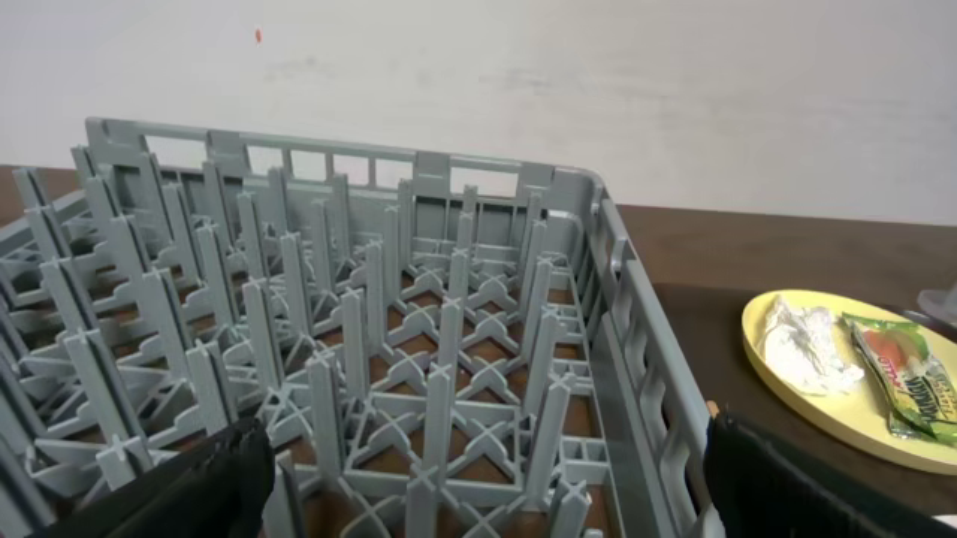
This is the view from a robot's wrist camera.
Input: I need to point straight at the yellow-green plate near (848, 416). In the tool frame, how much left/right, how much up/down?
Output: It's 0.255m right and 0.167m down.
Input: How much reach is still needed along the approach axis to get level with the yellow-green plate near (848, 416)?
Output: That'd be 0.186m.
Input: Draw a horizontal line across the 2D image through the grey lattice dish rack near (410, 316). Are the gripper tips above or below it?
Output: In the 2D image, the gripper tips are below the grey lattice dish rack near (410, 316).
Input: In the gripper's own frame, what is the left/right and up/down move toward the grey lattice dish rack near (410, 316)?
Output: Go 0.053m left and 0.118m down.
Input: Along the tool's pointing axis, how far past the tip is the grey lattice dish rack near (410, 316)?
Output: I'd say 0.239m.
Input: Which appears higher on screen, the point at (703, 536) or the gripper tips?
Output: In the picture, the gripper tips appear higher than the point at (703, 536).
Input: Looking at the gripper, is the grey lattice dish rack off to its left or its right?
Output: Going by the photo, left.
